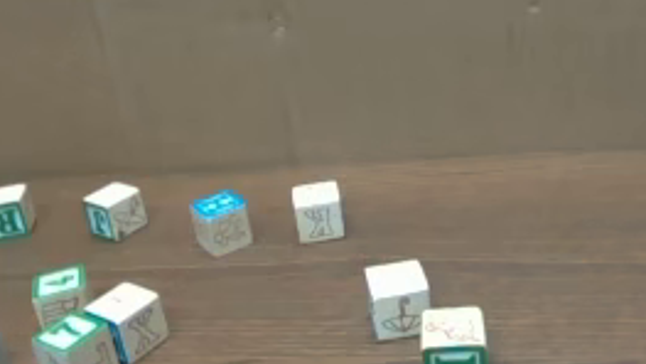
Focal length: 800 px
How distant is the surface at x=475, y=38 from the surface at x=264, y=99? No need to be exact. Say it as you would aloud. -> seventeen centimetres
Going by depth from the camera, is the surface at x=519, y=57 the nearer one relative to the surface at x=607, y=227? -> no
Which one's further back, the surface at x=521, y=259 or the surface at x=264, y=99? -> the surface at x=264, y=99
Does the surface at x=475, y=38 lie beyond 35 centimetres of the camera? -> yes
Please report the distance between the lens and the surface at x=256, y=197. No need to be exact. Say it as you would aloud. -> sixty-two centimetres
What distance separates the surface at x=67, y=257 from the camera? No need to be exact. Say it as you would aloud. -> fifty-seven centimetres
How much distance lies between the surface at x=519, y=57 and the surface at x=67, y=257, point to point? No need to be exact. Say it as you would aloud. -> thirty-six centimetres
